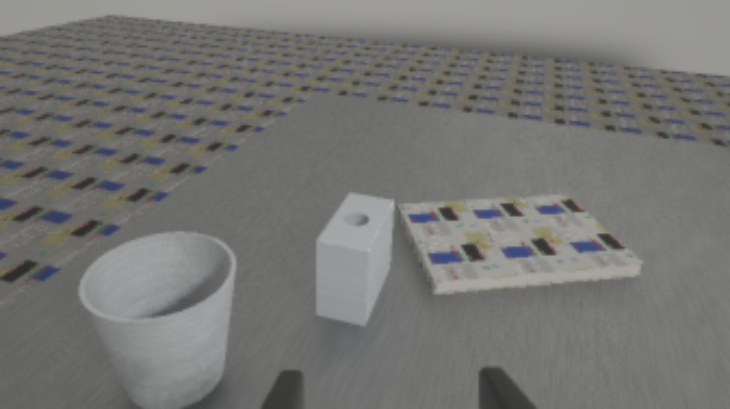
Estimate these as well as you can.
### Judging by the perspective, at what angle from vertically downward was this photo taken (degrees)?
61 degrees

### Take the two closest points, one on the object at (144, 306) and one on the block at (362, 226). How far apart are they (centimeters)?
6.5 centimetres

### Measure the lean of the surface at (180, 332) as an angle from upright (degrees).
9 degrees

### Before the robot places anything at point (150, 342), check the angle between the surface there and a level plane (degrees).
81 degrees

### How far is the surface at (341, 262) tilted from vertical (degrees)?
0 degrees

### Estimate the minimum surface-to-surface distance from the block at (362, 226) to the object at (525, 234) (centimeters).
2.8 centimetres

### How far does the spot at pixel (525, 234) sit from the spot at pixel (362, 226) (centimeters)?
18.9 centimetres

